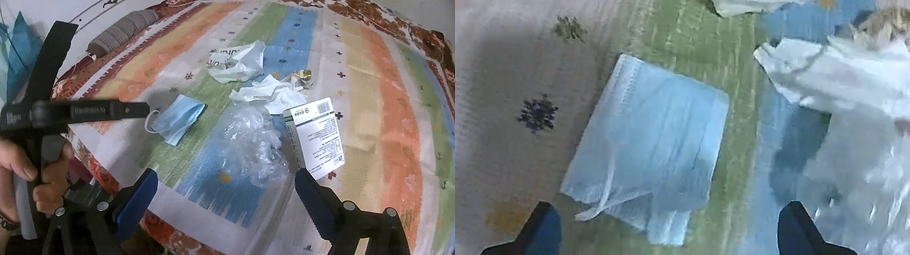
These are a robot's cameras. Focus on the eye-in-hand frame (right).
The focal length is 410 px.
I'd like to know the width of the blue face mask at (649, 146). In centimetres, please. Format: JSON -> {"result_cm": 7.2}
